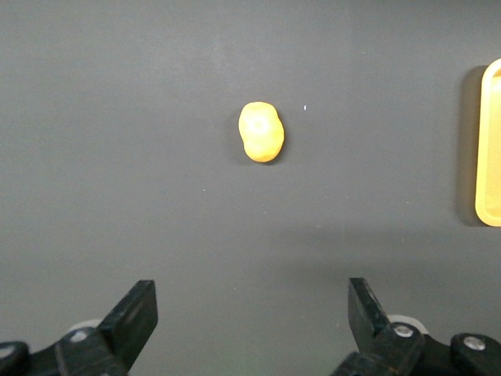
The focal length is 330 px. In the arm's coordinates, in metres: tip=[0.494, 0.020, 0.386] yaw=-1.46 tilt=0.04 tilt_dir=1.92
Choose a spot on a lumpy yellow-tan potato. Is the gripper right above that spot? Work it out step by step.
Lumpy yellow-tan potato: at (260, 126)
Going straight down, the gripper lands at: (277, 190)
Offset right in the picture ≈ -0.022 m
Offset up in the picture ≈ 0.105 m
Picture right, in the arm's axes = (cos(yaw), sin(yaw)) = (cos(-1.46), sin(-1.46)) = (0.111, -0.994)
Picture up, in the arm's axes = (-sin(yaw), cos(yaw)) = (0.994, 0.111)
Move = offset right * picture right + offset up * picture up = -0.022 * (0.111, -0.994) + 0.105 * (0.994, 0.111) = (0.102, 0.034) m
Target = tip + move = (0.494, 0.020) + (0.102, 0.034) = (0.596, 0.054) m
Length of the move = sqrt(0.102^2 + 0.034^2) = 0.108 m
Lined up (within 0.02 m)? 0.108 >= 0.02, so no
